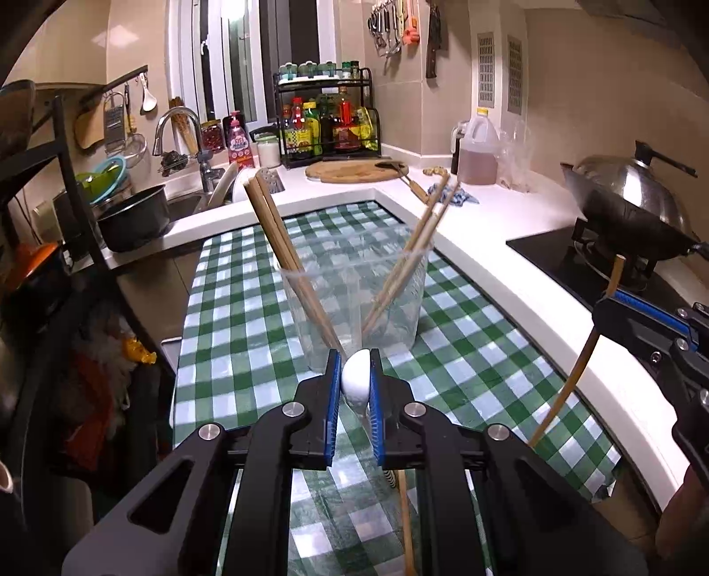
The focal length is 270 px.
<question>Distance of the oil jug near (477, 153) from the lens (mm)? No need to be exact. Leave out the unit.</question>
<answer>683</answer>
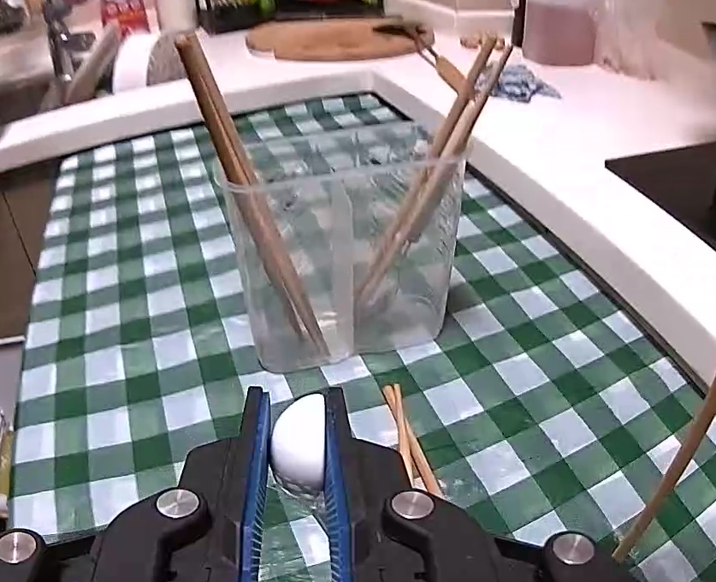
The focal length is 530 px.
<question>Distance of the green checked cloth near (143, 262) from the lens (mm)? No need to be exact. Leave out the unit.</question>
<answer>470</answer>
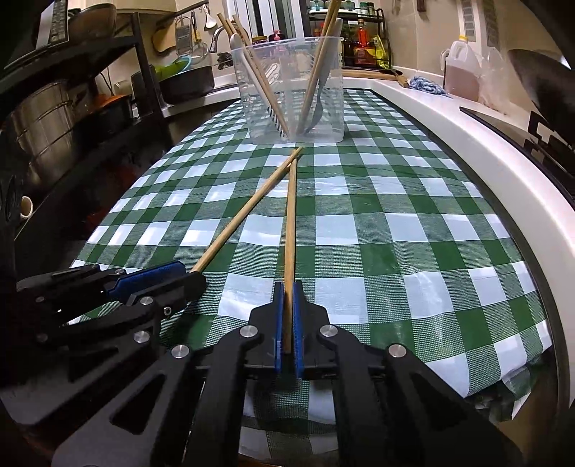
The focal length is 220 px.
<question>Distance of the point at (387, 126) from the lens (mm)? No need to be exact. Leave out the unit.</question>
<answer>327</answer>
